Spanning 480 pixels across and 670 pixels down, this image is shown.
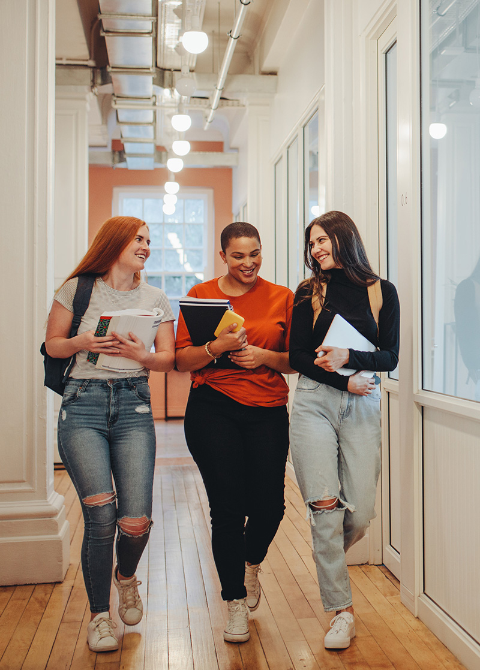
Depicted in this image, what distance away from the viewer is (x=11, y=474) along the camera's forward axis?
279 cm

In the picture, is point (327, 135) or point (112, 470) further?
point (327, 135)

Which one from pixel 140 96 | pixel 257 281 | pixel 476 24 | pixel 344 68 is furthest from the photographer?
pixel 140 96

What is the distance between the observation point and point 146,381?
217cm

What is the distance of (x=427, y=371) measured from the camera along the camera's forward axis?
2.33m

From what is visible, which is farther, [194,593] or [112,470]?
[194,593]

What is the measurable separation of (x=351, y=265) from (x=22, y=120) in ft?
5.72

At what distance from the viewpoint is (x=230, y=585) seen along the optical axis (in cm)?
207

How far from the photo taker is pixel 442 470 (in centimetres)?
218

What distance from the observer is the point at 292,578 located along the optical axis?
9.12 ft

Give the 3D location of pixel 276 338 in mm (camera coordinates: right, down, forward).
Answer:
(132, 14, 2201)

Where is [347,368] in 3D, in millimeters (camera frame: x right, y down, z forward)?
(350, 109, 1974)

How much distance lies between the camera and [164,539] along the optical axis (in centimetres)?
333

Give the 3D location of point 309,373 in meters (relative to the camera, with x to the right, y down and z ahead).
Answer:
(0.23, 0.13, 2.02)

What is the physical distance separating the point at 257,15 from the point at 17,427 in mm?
4426

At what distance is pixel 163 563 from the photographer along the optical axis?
298cm

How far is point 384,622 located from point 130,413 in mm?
1270

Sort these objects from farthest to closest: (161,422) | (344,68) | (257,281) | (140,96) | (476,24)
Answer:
1. (161,422)
2. (140,96)
3. (344,68)
4. (257,281)
5. (476,24)

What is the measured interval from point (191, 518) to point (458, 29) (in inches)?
115

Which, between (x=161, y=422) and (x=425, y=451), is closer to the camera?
(x=425, y=451)

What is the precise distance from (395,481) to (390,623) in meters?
0.70

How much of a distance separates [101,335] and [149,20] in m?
3.27

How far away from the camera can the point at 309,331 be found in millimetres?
2098
